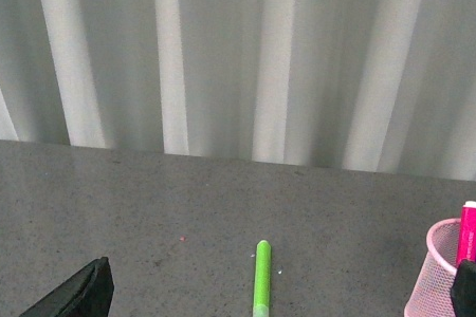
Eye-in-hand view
The lateral shift required before the jaws line up with the pink pen at pixel 471,212 is 18 cm to the right.
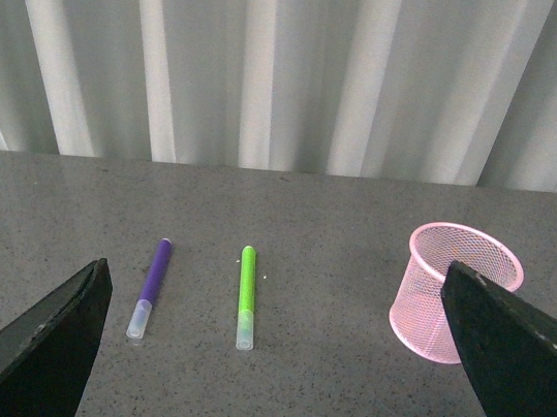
The lateral shift required before the jaws line up with the dark purple marker pen at pixel 160,261 is 9 cm to the left.
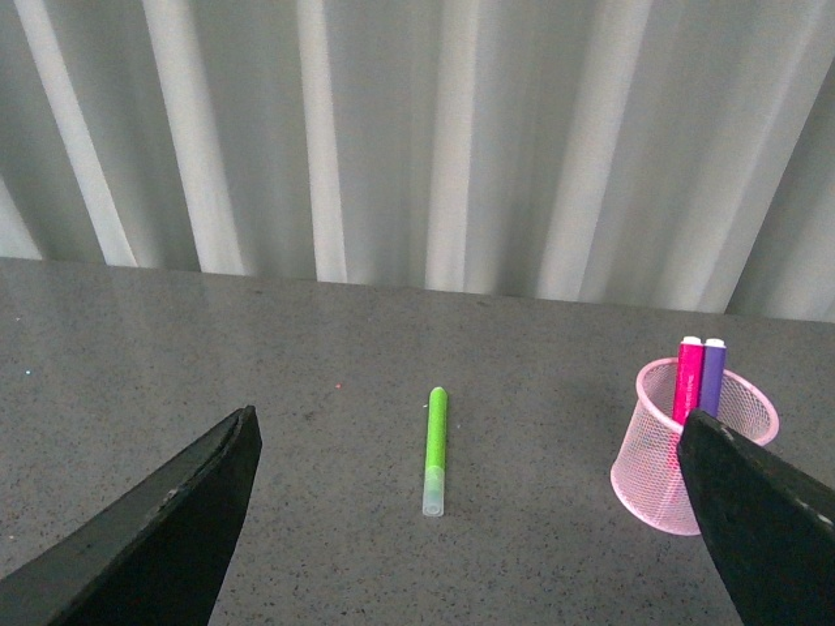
The lateral shift required before the jaws line up with the pink pen at pixel 692,351 is 18 cm to the right.
